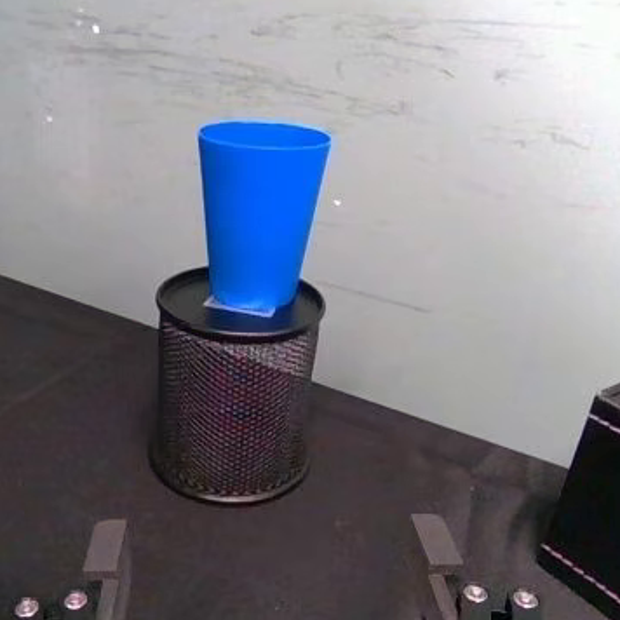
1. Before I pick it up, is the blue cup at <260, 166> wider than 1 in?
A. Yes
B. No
A
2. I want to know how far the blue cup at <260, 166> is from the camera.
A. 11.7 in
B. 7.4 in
A
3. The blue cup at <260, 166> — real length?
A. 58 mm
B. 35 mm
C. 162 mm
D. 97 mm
D
